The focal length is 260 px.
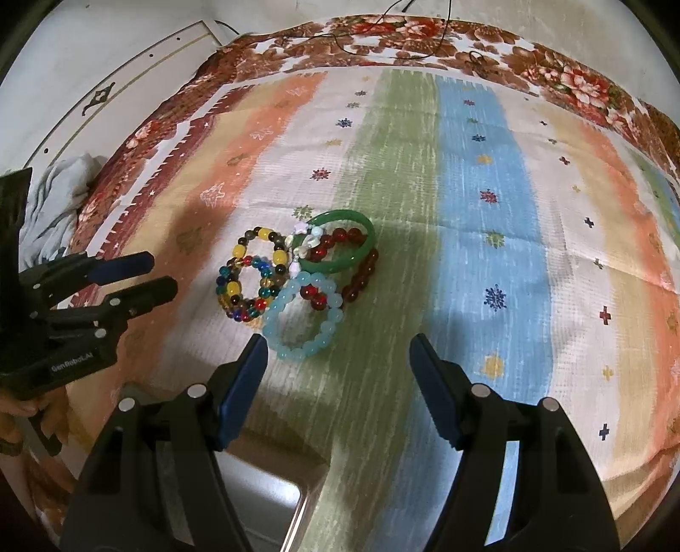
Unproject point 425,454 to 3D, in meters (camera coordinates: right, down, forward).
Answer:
(0.060, 0.125, 0.143)

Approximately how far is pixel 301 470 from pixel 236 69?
89.1 centimetres

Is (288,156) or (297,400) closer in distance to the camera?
(297,400)

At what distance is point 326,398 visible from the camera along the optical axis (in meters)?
0.176

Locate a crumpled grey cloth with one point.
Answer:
[55,200]

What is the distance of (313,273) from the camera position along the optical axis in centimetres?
20.7

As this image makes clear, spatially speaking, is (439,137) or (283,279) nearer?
(283,279)

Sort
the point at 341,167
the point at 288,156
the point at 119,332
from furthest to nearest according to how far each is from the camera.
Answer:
the point at 288,156, the point at 341,167, the point at 119,332

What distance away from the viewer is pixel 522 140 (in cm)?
27.6

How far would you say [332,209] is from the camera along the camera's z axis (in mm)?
257

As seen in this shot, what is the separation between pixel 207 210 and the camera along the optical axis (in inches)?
11.27

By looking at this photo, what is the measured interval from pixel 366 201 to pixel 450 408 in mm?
220

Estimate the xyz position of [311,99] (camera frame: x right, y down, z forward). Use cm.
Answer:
(-5.0, -31.0, 38.4)

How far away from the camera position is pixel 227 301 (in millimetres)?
221

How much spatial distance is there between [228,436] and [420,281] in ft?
0.598

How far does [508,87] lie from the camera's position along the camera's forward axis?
36.3 cm

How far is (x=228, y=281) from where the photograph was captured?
0.229m

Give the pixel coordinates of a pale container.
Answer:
[264,497]

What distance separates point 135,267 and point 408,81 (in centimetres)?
51.0
